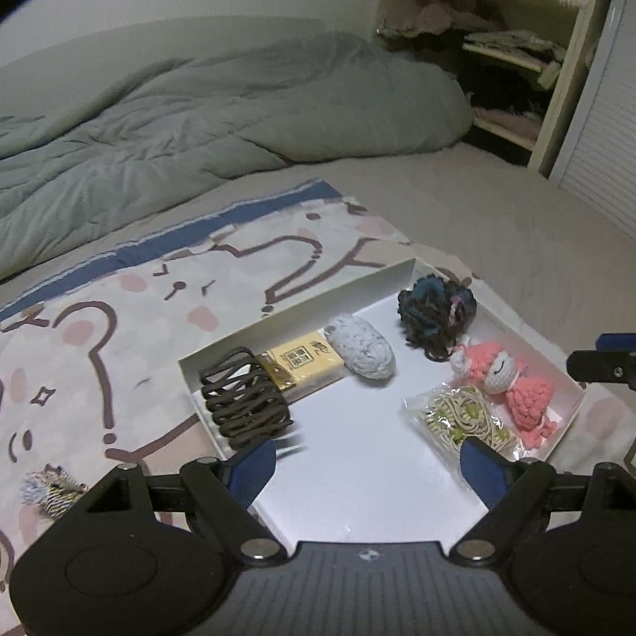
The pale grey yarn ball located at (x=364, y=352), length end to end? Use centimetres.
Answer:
8.5 centimetres
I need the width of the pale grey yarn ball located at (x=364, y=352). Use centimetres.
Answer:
4.6 centimetres
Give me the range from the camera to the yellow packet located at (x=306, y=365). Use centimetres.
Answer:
34.6 centimetres
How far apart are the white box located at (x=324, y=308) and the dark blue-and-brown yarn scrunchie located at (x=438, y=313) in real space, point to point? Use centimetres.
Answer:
12.4 centimetres
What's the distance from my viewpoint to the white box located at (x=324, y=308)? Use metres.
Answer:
0.401 metres
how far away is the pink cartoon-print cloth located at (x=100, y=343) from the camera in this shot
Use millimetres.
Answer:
343 millimetres
